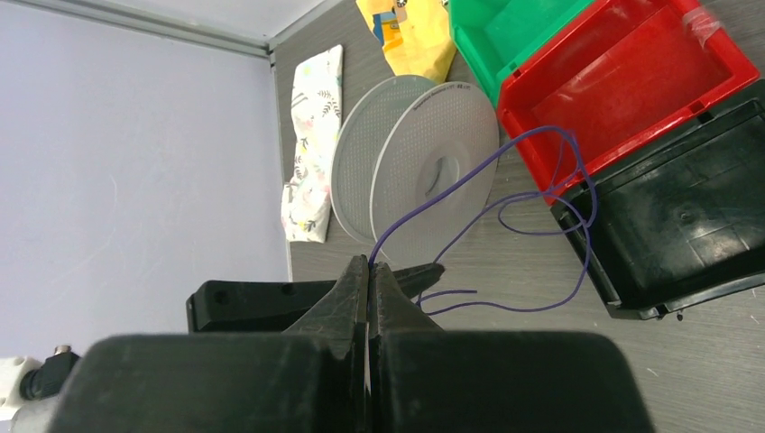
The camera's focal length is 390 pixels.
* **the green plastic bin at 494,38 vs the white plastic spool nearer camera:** the white plastic spool
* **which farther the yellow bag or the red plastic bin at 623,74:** the yellow bag
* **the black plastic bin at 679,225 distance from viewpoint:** 13.6 inches
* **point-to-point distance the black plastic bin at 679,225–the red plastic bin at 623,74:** 5.9 inches
